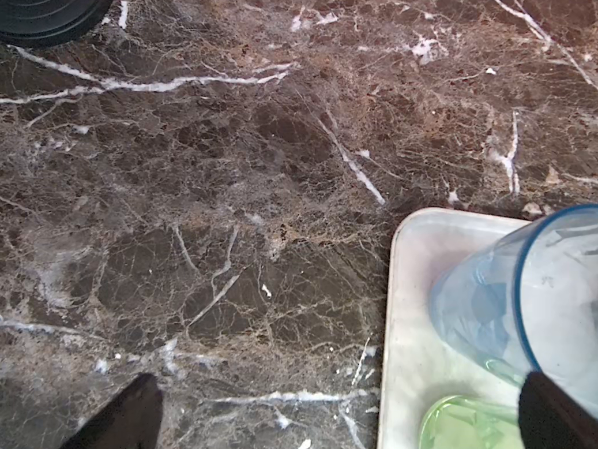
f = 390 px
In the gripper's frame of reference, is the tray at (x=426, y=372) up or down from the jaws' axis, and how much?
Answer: Down: 6.0 in.
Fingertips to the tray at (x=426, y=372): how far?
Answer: 8.0 in.
